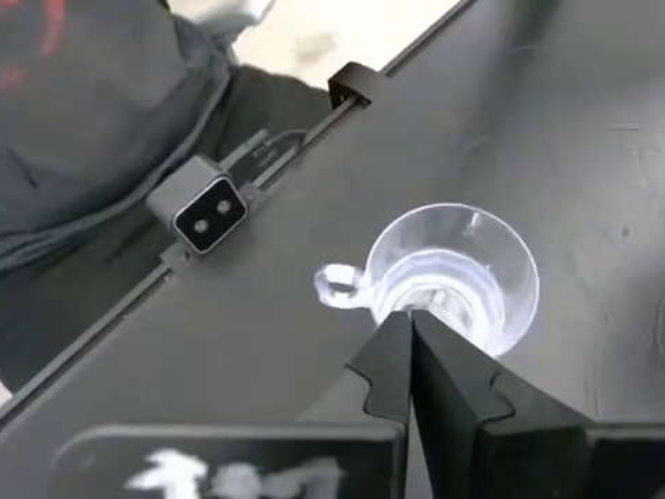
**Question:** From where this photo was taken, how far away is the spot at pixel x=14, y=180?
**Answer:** The depth is 46.3 centimetres.

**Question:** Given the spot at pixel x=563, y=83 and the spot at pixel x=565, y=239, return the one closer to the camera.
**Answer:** That's the spot at pixel x=565, y=239.

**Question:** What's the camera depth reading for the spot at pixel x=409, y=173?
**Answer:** Around 30.7 centimetres.

